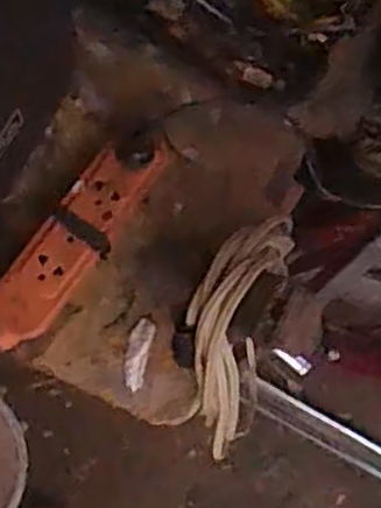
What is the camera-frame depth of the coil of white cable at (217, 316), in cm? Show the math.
Opposite edges: (288, 215), (215, 461)
Physical size parallel to the image plane ≈ 21.9 cm
Apparent size = √((288 − 215)² + (461 − 215)²) = 257 px
Focal length ≈ 810 px
Distance from the camera = focal length × physical size / apparent size = 810 × 21.9 / 257 = 69.0 cm
